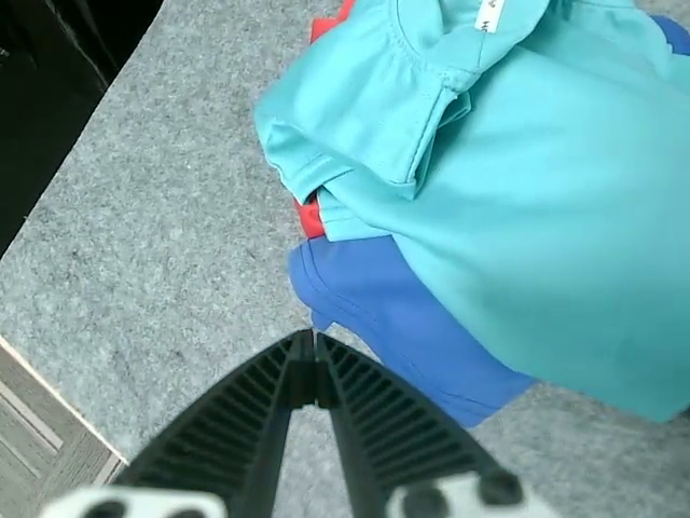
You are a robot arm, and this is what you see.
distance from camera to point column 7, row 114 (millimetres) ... 620
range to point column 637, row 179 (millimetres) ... 181
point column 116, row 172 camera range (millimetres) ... 349
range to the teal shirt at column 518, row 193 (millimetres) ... 197
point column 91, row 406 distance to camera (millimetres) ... 331
